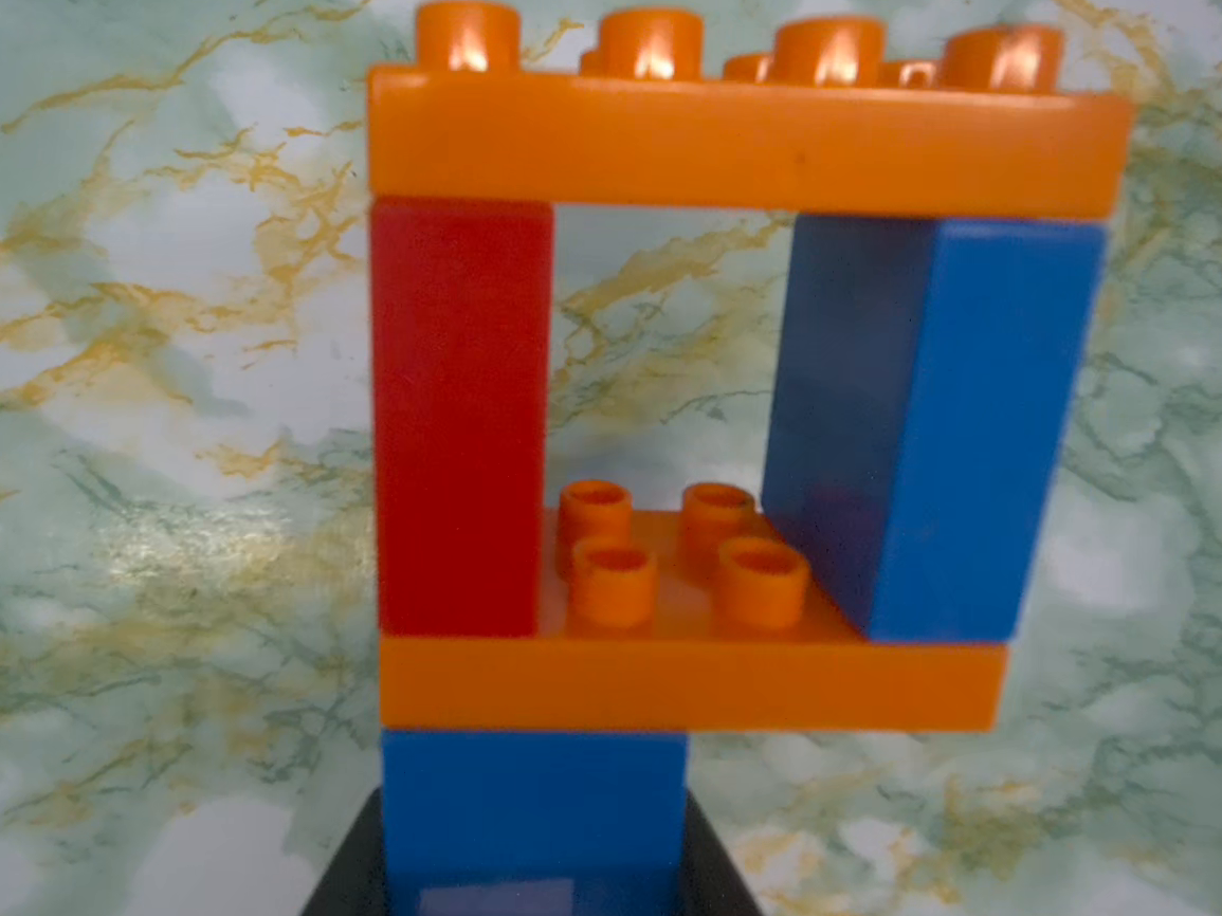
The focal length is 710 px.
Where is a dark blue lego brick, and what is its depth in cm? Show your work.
Pixel: (937, 316)
Opposite edges: (899, 641), (951, 221)
Size in pixels = √((951 − 899)² + (641 − 221)²) = 423 px
Physical size ≈ 3.7 cm
Distance from the camera = focal length × physical size ÷ size in pixels = 710 × 3.7 ÷ 423 = 6.2 cm
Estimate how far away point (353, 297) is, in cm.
14.2
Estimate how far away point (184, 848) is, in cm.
13.5
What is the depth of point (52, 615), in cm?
13.5
